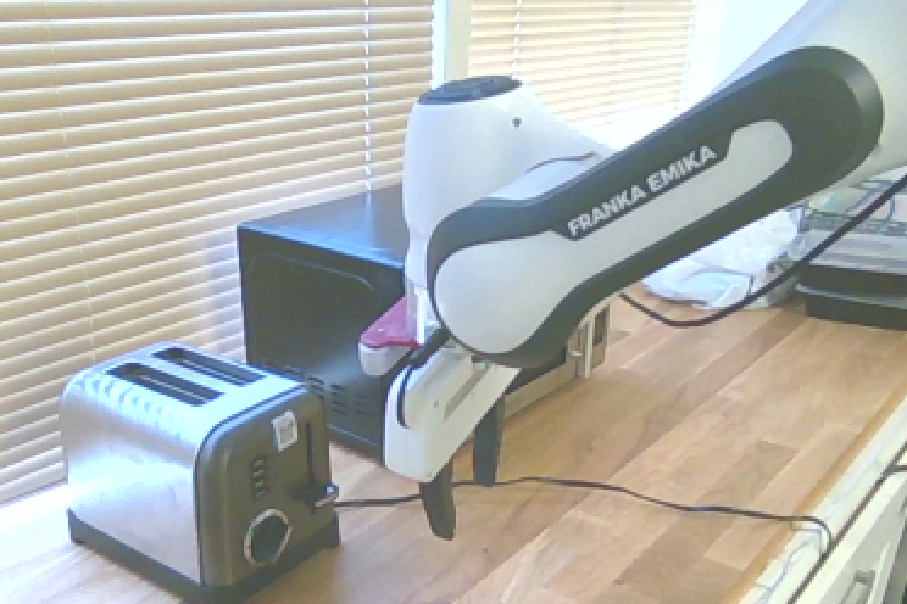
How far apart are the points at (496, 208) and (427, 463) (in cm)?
21.4
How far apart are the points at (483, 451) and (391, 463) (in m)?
0.151
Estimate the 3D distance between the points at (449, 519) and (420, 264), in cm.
21.6
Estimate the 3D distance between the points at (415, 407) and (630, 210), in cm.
22.9
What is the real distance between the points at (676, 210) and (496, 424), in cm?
35.9
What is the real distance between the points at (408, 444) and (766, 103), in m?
0.329
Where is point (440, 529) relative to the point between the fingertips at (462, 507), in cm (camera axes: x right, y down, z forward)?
-2.0, 1.6, -3.1
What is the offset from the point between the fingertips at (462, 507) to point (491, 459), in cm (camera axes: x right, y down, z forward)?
2.5, -4.1, -0.2
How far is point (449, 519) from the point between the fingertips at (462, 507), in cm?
4.9
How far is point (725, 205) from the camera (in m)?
0.467
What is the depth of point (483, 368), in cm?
74.9
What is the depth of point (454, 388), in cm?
70.2
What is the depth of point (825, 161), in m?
0.440
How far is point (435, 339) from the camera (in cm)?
68.8
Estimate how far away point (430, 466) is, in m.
0.700
